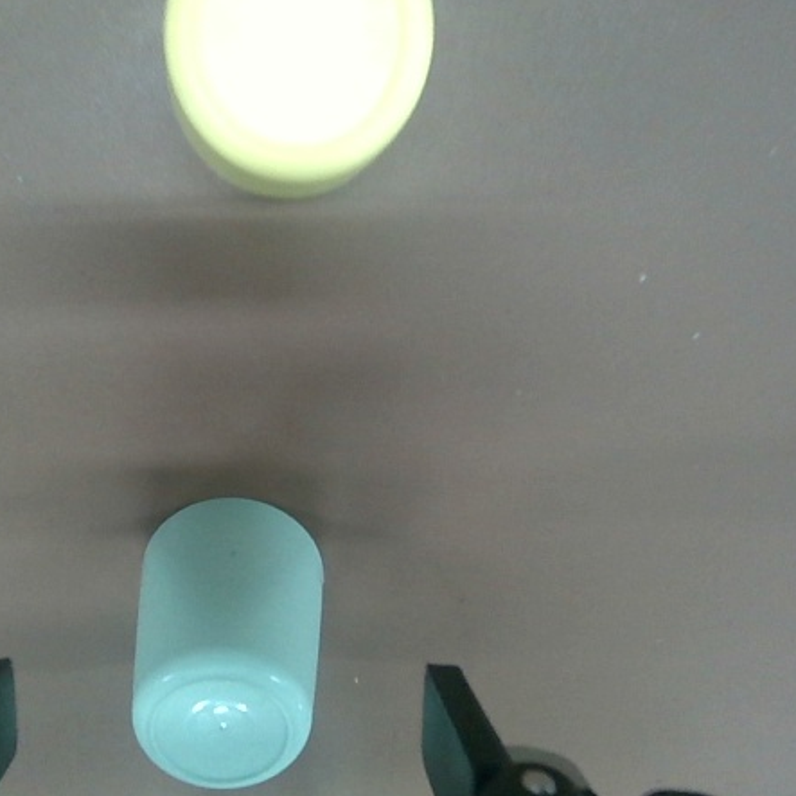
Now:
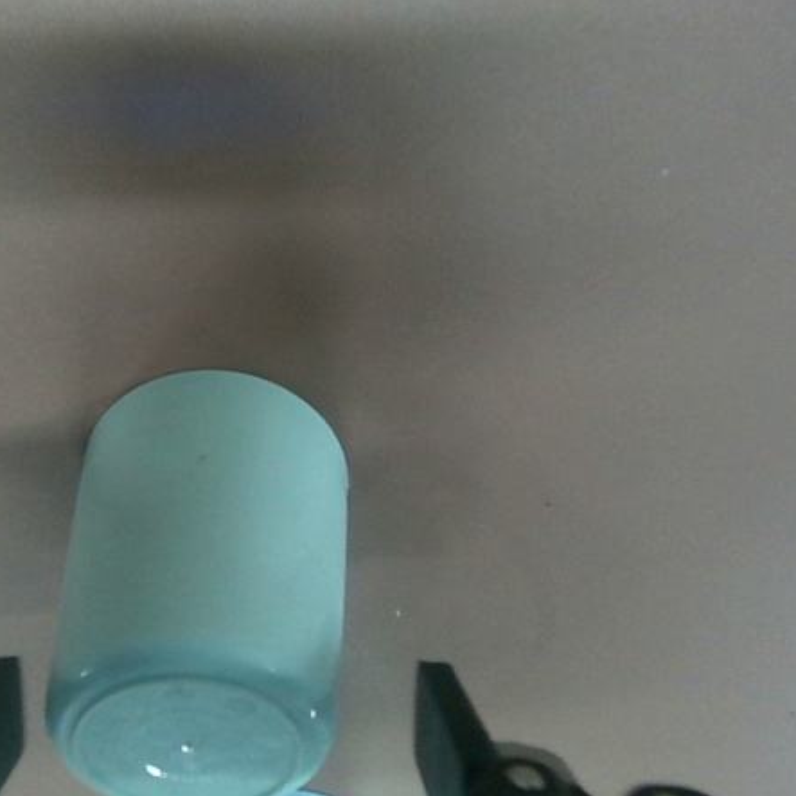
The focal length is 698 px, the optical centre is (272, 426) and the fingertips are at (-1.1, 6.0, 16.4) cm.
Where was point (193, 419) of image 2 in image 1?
[227, 529]
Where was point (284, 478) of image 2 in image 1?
[284, 570]
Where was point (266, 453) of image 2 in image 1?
[273, 553]
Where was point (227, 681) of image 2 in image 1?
[248, 684]
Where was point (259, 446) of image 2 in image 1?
[269, 549]
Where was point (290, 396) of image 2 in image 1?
[289, 519]
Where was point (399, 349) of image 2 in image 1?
[362, 492]
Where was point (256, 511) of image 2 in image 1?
[267, 587]
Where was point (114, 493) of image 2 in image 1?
[176, 570]
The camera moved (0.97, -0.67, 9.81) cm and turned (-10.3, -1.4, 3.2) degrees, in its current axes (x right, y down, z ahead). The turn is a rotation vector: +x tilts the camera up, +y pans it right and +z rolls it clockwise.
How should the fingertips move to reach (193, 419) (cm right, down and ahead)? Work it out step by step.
Same point in image 1: (227, 529)
Lens distortion: small
Corrected for the turn = (227, 529) rotated by (10.3, 1.4, -3.2) degrees = (247, 405)
Disparity in x = 247 - 193 = 54 px
Pixels from centre = 247 - 272 = -25 px
Depth = (focal length * move right - pixels from centre * move ahead) / disparity = (698 * 0.97 - (-25) * 9.81) / 54 = (677.06 - (-245.25)) / 54 = 922.31 / 54 = 17.1 cm
Right of the camera = (x - centre x) * depth / focal length = (193 - 272) * 17.1 / 698 = -1.9 cm
Down from the camera = (y - centre y) * depth / focal length = (419 - 426) * 17.1 / 698 = -0.2 cm
Offset = (right, down, depth) - fingertips = (-1.9, -0.2, 17.1) - (-1.1, 6.0, 16.4) = (-0.8, -6.2, 0.7) cm
Is that point where the fingertips would close? no
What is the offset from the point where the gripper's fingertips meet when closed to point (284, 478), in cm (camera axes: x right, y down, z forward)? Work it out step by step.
Same point in image 1: (284, 570)
Lens distortion: small
Corrected for the turn = (284, 570) rotated by (10.3, 1.4, -3.2) degrees = (305, 441)
Disparity in y = 441 - 478 = -37 px
Pixels from centre = 441 - 426 = 15 px
Depth = (focal length * move down - pixels from centre * move ahead) / disparity = (698 * (-0.67) - 15 * 9.81) / (-37) = (-467.66 - 147.15) / (-37) = -614.81 / (-37) = 16.6 cm
Right of the camera = (x - centre x) * depth / focal length = (284 - 272) * 16.6 / 698 = 0.3 cm
Down from the camera = (y - centre y) * depth / focal length = (478 - 426) * 16.6 / 698 = 1.2 cm
Offset = (right, down, depth) - fingertips = (0.3, 1.2, 16.6) - (-1.1, 6.0, 16.4) = (1.4, -4.8, 0.2) cm
Is that point where the fingertips would close? no
